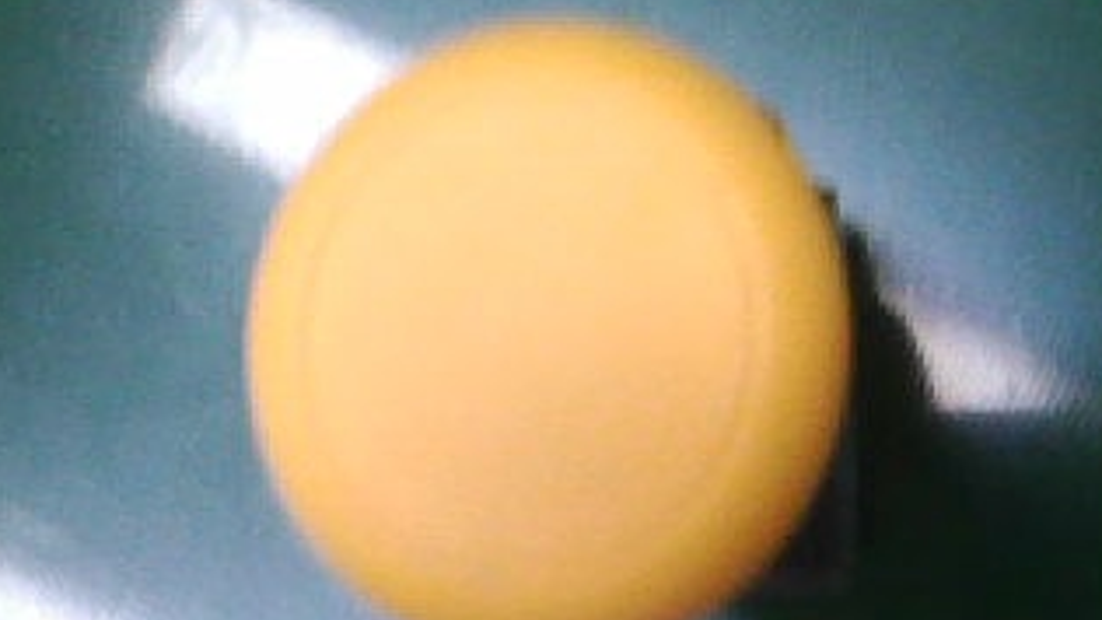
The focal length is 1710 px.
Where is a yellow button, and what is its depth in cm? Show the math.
Location: (554, 327)
Edges: (250, 339), (848, 339)
Apparent size = 848 - 250 = 598 px
Actual size ≈ 4.2 cm
Distance from the camera = focal length × actual size / apparent size = 1710 × 4.2 / 598 = 12.0 cm
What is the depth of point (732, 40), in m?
0.176
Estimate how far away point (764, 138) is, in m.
0.116
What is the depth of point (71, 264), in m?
0.189
